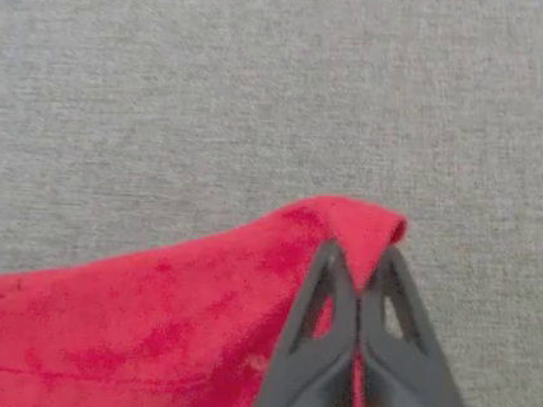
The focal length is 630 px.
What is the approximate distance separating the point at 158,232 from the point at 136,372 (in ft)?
0.14

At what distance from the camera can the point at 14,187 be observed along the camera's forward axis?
0.21 meters

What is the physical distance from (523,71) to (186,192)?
4.71 inches

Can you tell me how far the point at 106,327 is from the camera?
18.2 centimetres

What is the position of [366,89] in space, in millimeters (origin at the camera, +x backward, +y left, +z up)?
(-209, -32, 38)

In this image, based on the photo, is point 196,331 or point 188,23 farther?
point 188,23

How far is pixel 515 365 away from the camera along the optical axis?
0.554 ft

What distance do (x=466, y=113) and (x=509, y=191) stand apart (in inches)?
1.20

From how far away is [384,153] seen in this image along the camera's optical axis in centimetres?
19.8

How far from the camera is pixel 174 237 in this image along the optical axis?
196 millimetres

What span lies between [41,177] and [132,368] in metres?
0.07

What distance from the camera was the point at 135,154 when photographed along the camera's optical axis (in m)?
0.21

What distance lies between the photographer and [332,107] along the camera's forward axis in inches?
8.16

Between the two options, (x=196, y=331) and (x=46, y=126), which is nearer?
(x=196, y=331)

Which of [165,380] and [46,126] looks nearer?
[165,380]

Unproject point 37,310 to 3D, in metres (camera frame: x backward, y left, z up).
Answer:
(-0.188, 0.065, -0.030)

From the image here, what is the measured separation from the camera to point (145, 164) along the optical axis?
0.681ft

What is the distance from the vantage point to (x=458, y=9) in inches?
8.58

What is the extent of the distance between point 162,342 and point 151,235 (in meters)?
0.04

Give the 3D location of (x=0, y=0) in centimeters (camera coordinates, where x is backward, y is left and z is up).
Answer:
(-24.6, 10.1, 7.6)

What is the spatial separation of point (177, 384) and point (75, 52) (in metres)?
0.12
